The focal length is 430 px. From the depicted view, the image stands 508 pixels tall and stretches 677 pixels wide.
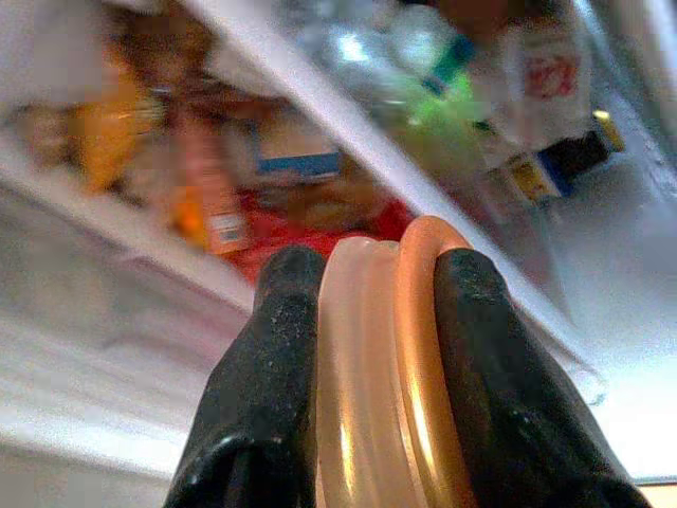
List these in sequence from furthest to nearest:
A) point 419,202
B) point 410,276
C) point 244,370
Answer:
point 419,202 → point 410,276 → point 244,370

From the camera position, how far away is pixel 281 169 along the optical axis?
0.404 meters

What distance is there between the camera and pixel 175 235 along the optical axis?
0.381 m

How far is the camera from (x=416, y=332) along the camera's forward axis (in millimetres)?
77

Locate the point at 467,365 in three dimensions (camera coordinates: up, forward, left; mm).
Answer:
(-17, 66, -19)

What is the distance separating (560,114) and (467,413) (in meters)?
0.458

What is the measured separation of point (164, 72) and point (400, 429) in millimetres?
323

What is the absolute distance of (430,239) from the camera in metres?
0.103

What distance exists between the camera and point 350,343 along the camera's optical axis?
0.269 feet

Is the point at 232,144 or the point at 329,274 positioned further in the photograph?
the point at 232,144

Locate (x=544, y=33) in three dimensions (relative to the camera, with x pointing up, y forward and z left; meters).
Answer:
(0.215, 0.416, -0.197)

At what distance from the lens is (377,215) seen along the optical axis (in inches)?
17.57

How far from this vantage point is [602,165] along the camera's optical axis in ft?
1.861

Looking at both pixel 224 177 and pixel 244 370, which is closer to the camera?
pixel 244 370

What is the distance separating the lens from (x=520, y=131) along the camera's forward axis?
1.420 ft

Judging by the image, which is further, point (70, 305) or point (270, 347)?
point (70, 305)

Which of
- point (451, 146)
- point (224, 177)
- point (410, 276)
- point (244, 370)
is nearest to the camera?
point (244, 370)

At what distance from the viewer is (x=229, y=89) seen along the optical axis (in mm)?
351

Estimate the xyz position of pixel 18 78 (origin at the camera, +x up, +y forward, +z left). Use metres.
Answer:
(0.102, 0.249, 0.189)

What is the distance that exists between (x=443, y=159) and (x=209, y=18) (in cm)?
32.0

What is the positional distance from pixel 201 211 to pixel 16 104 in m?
0.144

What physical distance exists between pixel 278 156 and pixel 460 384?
0.355m
